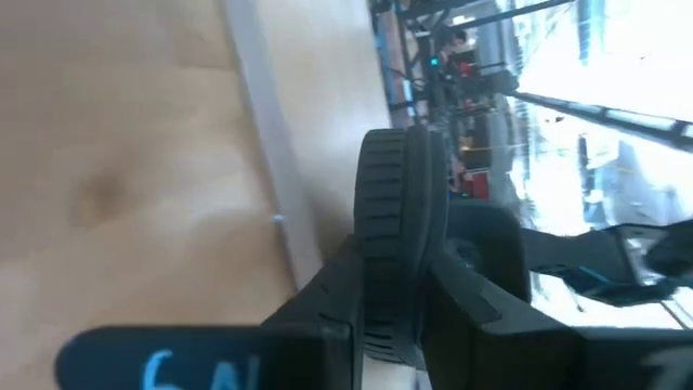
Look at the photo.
Is the spot at column 221, row 183 nearer the camera than the spot at column 88, row 133, or is it the reverse?
Answer:
the spot at column 88, row 133
Is the black slide seen at column 392, row 293 nearer the camera than the spot at column 135, row 234, or is it the reverse?
Answer:
the black slide seen at column 392, row 293
Is the spot at column 543, row 177 nearer the camera than the spot at column 39, row 314, or is it the reverse?
Answer:
the spot at column 39, row 314
Is the spot at column 593, row 236 nearer the camera than the spot at column 184, row 106, or is it the reverse?
Answer:
the spot at column 184, row 106
Between the black slide seen at column 392, row 293 and the spot at column 221, row 183, how far is it?
Answer:
approx. 0.233 m
